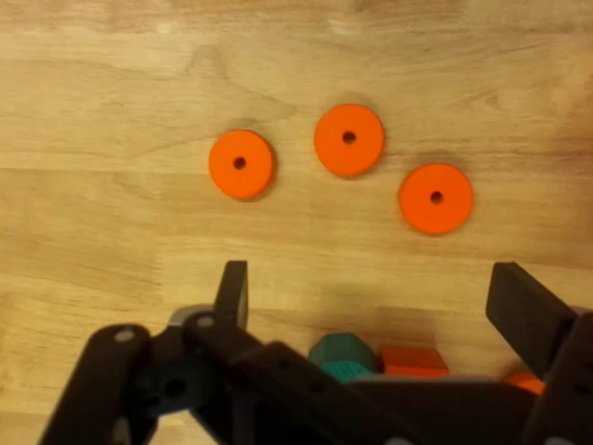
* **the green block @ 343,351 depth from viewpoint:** 0.230 m
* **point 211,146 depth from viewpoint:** 0.253 m
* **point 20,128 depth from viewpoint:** 0.261 m
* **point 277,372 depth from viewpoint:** 0.089 m
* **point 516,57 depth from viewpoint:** 0.238 m
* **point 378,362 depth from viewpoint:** 0.243 m
